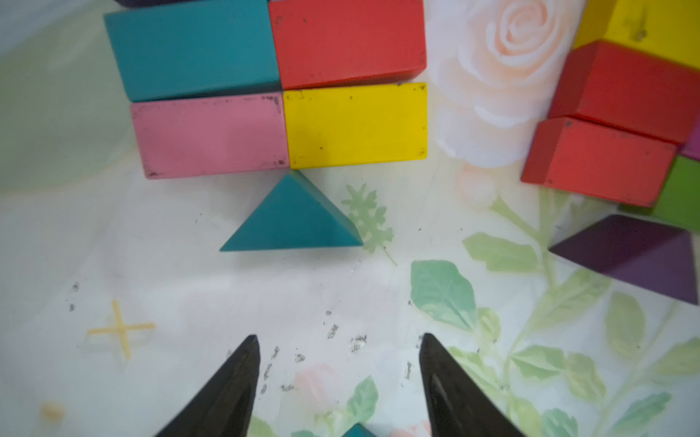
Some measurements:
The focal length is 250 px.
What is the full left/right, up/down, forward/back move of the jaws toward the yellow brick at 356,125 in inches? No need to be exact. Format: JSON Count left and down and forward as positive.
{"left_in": 0, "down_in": -3, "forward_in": 2}
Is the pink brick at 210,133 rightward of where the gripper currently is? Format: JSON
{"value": false}
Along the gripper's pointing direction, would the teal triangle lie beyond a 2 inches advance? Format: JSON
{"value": false}
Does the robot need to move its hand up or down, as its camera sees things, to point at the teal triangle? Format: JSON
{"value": "up"}
